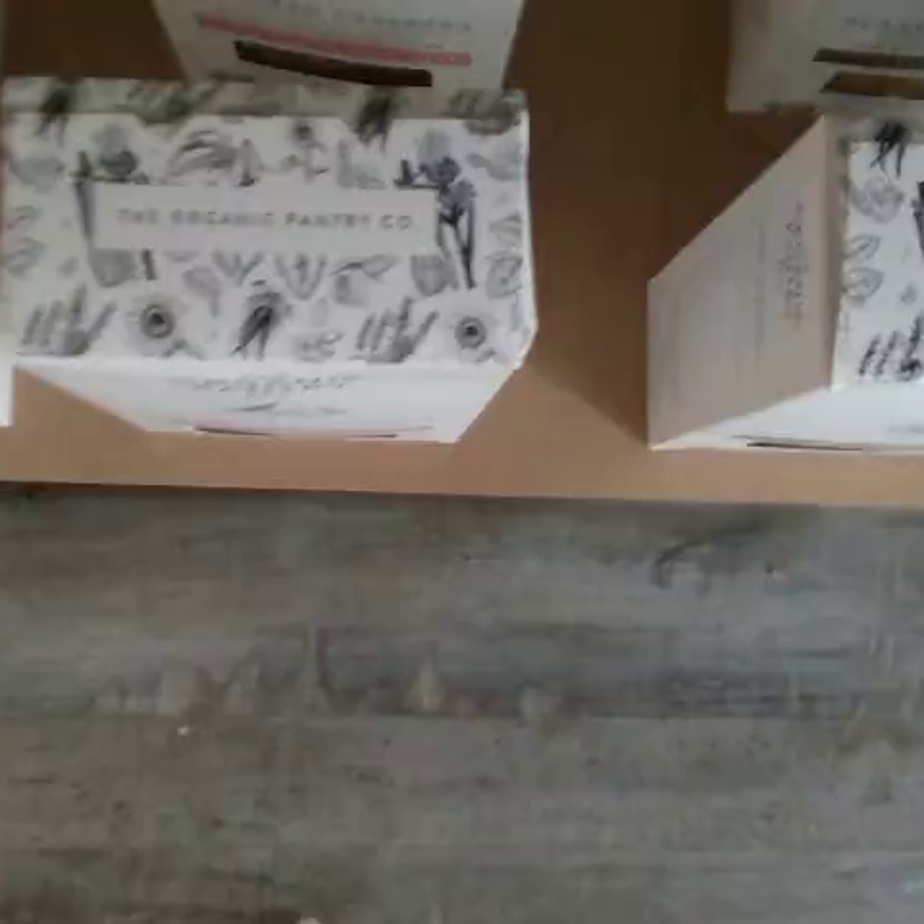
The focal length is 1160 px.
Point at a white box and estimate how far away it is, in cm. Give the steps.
Position in the image: (272, 260)
Endpoints: (2, 252), (531, 267)
Apparent size = √((531 − 2)² + (267 − 252)²) = 529 px
Actual size ≈ 11.9 cm
Depth = focal length × actual size / apparent size = 1160 × 11.9 / 529 = 26.1 cm
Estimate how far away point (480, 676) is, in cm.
50.7
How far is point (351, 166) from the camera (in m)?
0.260
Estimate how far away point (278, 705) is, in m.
0.503
